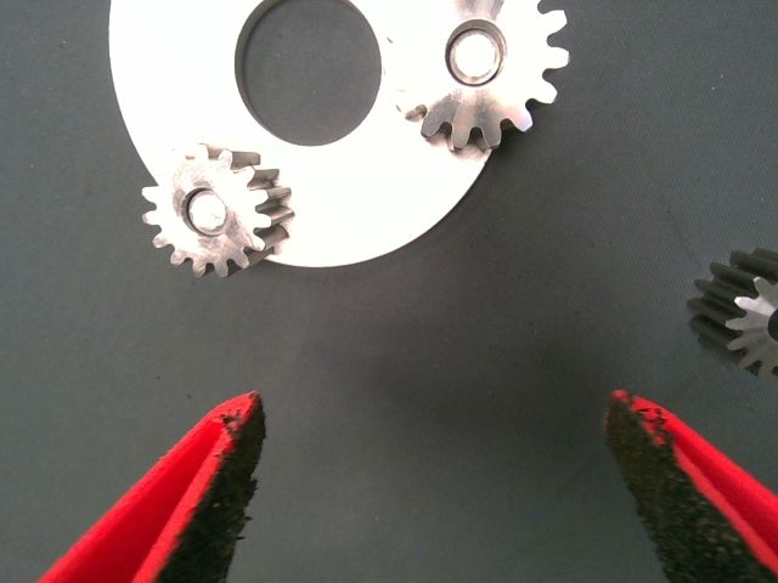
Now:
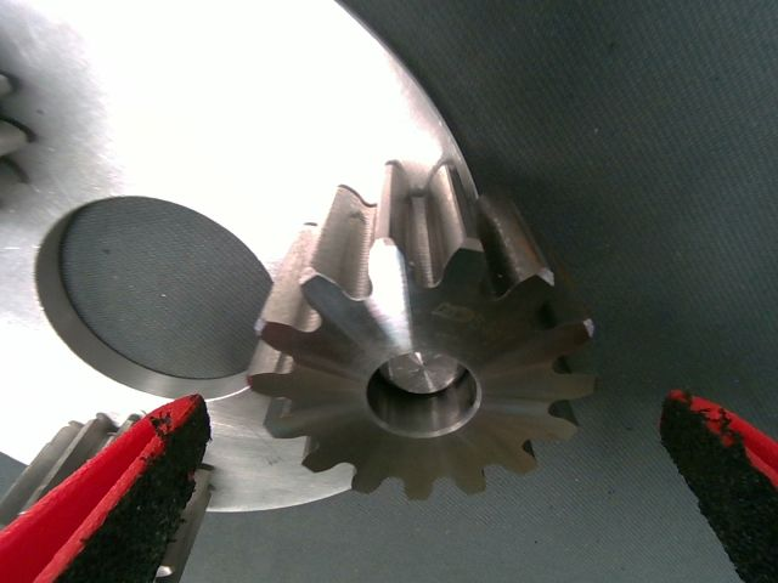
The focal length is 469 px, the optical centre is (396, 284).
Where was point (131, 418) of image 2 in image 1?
[252, 155]
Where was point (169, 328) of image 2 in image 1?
[297, 99]
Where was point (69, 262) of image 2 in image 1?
[254, 39]
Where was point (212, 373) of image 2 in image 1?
[313, 142]
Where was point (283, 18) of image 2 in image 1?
out of view
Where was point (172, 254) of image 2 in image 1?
[319, 44]
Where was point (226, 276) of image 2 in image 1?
[347, 66]
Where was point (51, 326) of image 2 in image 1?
[233, 69]
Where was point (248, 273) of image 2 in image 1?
[362, 66]
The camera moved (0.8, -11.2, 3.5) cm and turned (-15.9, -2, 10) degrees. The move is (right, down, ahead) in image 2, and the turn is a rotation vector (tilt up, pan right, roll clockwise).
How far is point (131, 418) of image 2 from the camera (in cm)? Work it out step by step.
In image 1: (252, 155)
Lens distortion: small
Without the rotation = (252, 155) rotated by (15.9, 2, -10) degrees = (220, 33)
Disparity in y = 33 - 418 = -385 px
Pixels from centre = 33 - 284 = -251 px
Depth = (focal length × move down - pixels from centre × move ahead) / disparity = (469 × (-11.2) - (-251) × 3.5) / (-385) = (-5252.8 - (-878.5)) / (-385) = -4374.3 / (-385) = 11.4 cm
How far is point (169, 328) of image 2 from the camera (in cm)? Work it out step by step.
In image 1: (297, 99)
Lens distortion: small
Without the rotation = (297, 99) rotated by (15.9, 2, -10) degrees = (252, -48)
Disparity in y = -48 - 328 = -376 px
Pixels from centre = -48 - 284 = -332 px
Depth = (focal length × move down - pixels from centre × move ahead) / disparity = (469 × (-11.2) - (-332) × 3.5) / (-376) = (-5252.8 - (-1162)) / (-376) = -4090.8 / (-376) = 10.9 cm
